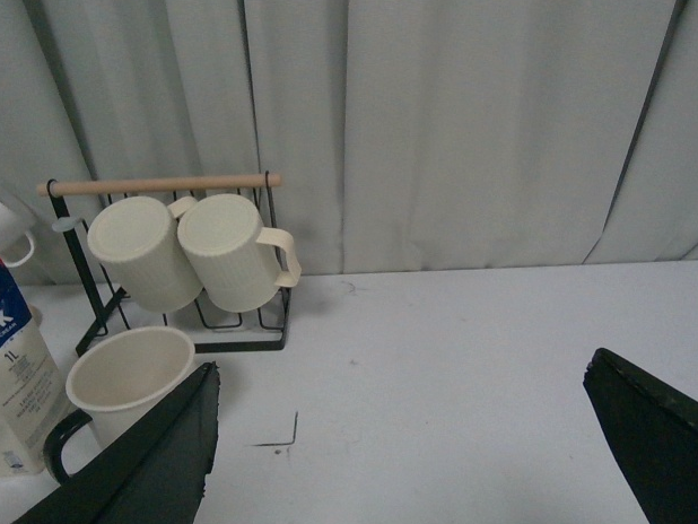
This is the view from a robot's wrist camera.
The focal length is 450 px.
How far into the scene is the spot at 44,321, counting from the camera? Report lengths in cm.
55 centimetres
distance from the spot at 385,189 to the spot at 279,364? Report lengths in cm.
24 centimetres
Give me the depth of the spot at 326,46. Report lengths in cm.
45 centimetres
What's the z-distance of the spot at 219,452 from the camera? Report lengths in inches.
15 inches
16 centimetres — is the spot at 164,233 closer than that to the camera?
no
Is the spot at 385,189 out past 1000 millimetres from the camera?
no
